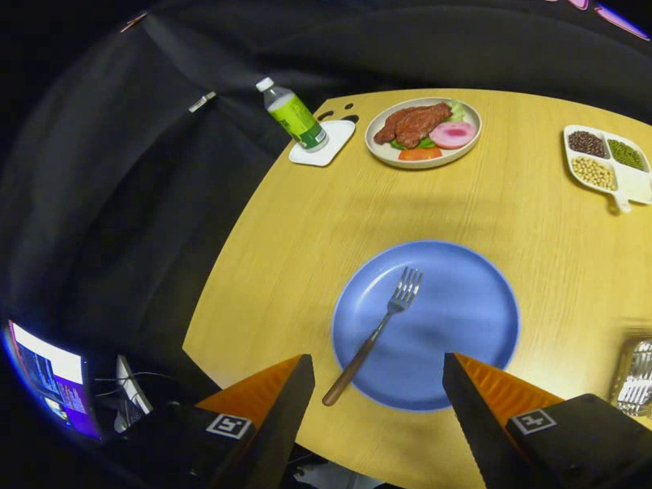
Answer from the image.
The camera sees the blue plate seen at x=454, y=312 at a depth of 0.24 meters.
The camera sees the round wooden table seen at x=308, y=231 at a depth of 0.42 meters.
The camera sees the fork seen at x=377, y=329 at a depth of 0.27 meters.
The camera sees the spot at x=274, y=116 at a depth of 0.45 meters.
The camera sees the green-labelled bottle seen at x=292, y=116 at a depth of 0.44 meters.
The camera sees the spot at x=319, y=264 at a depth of 0.37 meters.
